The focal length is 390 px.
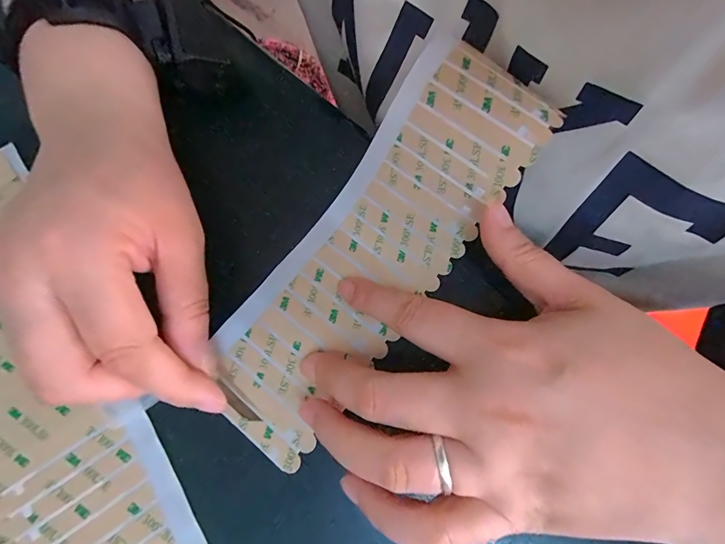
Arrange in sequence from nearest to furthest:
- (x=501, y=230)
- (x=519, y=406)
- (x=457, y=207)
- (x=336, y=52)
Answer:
(x=519, y=406) → (x=501, y=230) → (x=457, y=207) → (x=336, y=52)

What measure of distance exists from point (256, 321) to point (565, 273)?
5.67 inches

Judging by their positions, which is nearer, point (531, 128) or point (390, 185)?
point (531, 128)

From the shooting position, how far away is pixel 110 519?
0.555 feet

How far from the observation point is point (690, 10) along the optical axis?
0.145 meters

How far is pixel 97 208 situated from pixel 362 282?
11.0cm

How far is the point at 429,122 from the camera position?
0.616 feet

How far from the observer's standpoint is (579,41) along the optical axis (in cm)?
17.3

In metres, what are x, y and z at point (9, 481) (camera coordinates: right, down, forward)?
(-0.160, 0.095, 0.175)

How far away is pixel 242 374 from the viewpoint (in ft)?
0.618

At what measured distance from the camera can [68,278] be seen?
0.129m

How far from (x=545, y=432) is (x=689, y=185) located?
0.399ft

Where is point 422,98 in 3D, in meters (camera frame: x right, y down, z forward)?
(0.029, -0.084, 0.187)

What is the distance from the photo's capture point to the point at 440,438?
0.438 feet

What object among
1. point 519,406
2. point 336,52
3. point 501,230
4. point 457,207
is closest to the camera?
point 519,406

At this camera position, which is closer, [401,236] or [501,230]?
[501,230]

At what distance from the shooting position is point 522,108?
0.579 ft

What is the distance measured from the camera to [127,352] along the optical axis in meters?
0.135

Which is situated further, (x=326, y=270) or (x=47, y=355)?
(x=326, y=270)

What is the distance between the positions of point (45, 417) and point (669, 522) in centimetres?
25.6

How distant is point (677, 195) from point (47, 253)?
0.800 ft

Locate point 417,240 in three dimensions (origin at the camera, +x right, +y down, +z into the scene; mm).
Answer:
(29, -17, 202)
